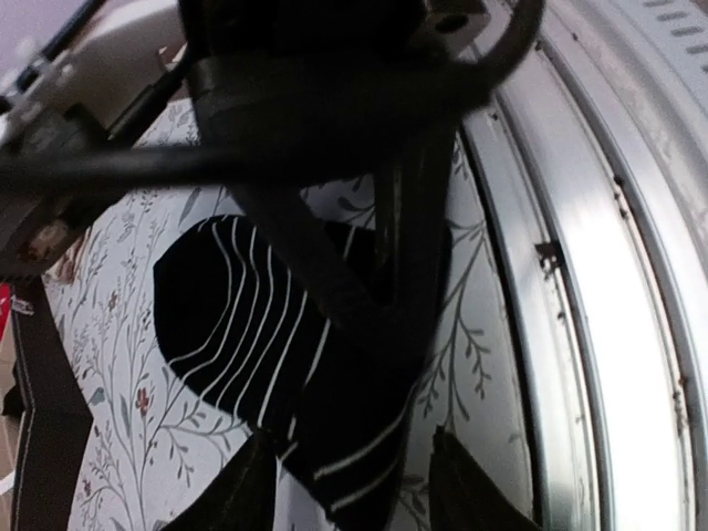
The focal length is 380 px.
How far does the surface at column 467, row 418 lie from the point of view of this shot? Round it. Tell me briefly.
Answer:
Approximately 4 in.
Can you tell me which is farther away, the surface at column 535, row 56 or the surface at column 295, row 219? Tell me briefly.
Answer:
The surface at column 535, row 56 sits farther back.
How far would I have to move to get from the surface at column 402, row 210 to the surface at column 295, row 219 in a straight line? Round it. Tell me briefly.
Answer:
1 in or so.
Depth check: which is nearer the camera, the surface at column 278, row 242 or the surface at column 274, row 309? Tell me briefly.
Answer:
The closer one is the surface at column 278, row 242.
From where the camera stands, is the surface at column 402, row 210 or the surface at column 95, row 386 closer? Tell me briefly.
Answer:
The surface at column 402, row 210 is in front.
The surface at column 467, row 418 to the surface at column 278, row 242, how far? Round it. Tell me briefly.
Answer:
About 3 in.
